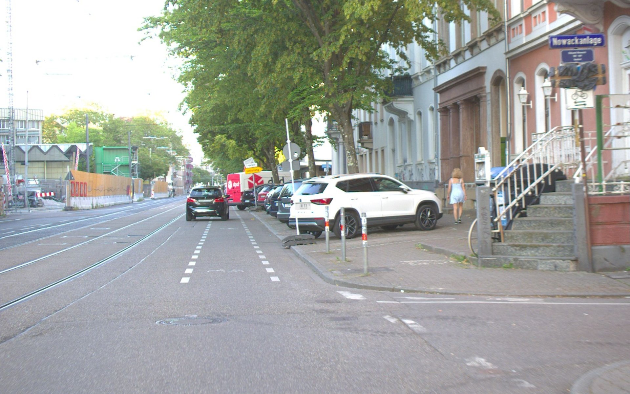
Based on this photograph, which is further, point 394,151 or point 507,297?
point 394,151

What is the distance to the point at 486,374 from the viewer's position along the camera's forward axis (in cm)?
867

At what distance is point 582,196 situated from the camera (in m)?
17.8

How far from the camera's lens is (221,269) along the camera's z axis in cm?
2017

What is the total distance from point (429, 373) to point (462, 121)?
3181cm

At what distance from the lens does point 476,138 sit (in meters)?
38.2

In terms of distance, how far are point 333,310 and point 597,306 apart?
3.07m

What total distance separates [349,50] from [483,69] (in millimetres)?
6522

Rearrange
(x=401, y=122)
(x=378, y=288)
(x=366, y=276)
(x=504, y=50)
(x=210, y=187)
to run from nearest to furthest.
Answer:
(x=378, y=288)
(x=366, y=276)
(x=504, y=50)
(x=210, y=187)
(x=401, y=122)

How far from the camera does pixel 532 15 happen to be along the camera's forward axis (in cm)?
3024

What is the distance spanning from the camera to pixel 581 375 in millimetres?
8594

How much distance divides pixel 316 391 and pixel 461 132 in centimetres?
3273

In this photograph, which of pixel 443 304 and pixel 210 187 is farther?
pixel 210 187

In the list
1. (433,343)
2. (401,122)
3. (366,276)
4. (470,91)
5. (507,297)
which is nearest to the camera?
(433,343)

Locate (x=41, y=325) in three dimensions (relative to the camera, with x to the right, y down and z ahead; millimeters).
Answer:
(-2947, 1431, 12214)

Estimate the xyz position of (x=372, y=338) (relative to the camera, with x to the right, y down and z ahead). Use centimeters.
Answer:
(56, 137, 1061)

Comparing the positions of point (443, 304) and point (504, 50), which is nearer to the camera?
point (443, 304)

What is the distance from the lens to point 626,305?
43.9ft

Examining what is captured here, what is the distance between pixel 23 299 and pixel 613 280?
8.04 meters

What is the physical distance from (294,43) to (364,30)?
4.95 meters

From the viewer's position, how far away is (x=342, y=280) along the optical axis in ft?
54.4

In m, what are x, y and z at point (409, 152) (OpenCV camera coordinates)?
(4.53, -1.91, 52.81)

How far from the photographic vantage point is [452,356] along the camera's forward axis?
970 cm
